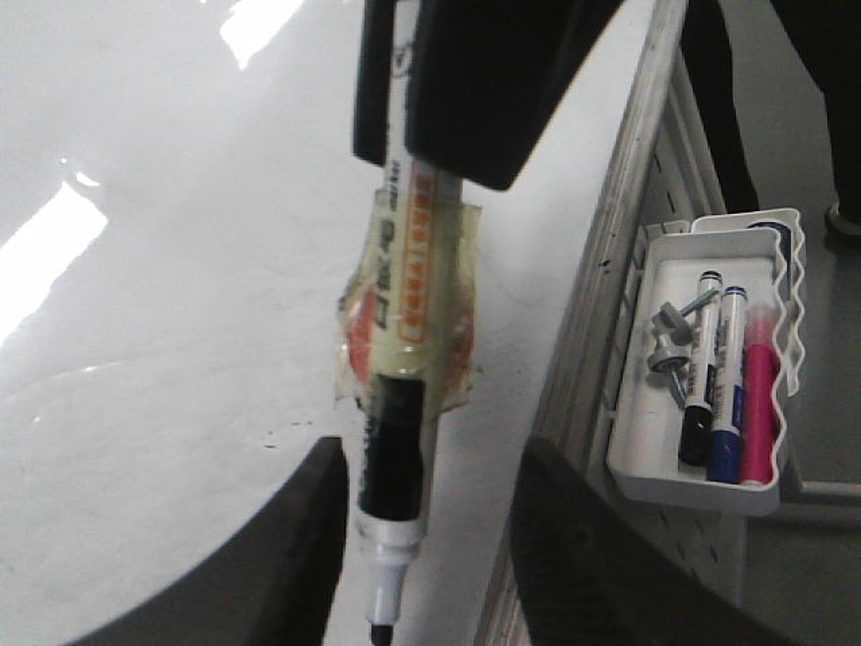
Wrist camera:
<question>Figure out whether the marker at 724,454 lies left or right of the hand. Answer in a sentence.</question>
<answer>Relative to the end effector, the marker at 724,454 falls on the right.</answer>
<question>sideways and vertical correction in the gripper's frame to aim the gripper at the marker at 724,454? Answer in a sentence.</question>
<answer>The alignment correction needed for the marker at 724,454 in the tool frame is 16.4 centimetres to the right and 13.8 centimetres down.</answer>
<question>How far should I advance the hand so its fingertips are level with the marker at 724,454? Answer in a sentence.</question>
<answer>The gripper's remaining advance to be level with the marker at 724,454 is 21.4 centimetres.</answer>
